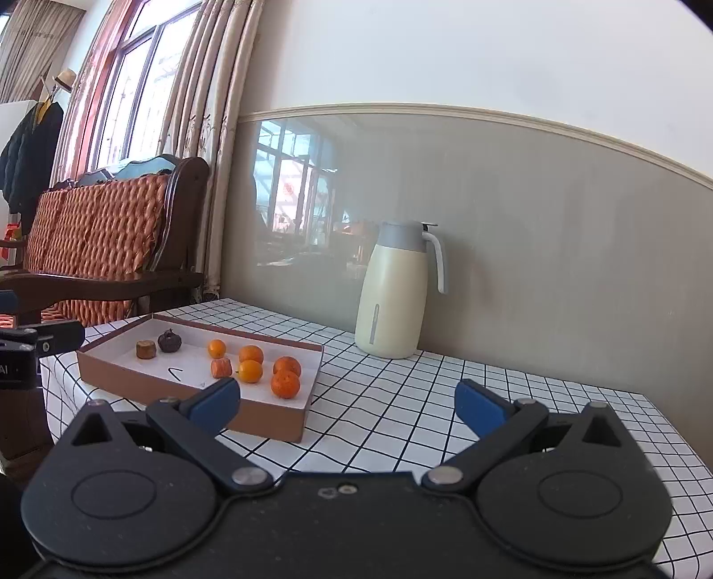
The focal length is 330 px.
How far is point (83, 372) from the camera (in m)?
0.348
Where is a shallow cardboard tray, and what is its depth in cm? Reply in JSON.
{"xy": [110, 364], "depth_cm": 34.1}
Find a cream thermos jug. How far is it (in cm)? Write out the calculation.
Pixel: (392, 304)
Edges: (389, 357), (419, 222)
Apparent size = sqrt((419 - 389)**2 + (357 - 222)**2) = 138 px
Real size ~ 27.2 cm
Depth = focal length * real size / apparent size = 330 * 27.2 / 138 = 65.0 cm
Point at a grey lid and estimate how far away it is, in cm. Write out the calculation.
Pixel: (395, 234)
Edges: (379, 230), (422, 237)
Apparent size = sqrt((422 - 379)**2 + (237 - 230)**2) = 44 px
Real size ~ 8.8 cm
Depth = focal length * real size / apparent size = 330 * 8.8 / 44 = 66.0 cm
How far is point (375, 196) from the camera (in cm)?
77.2
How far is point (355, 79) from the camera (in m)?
0.762
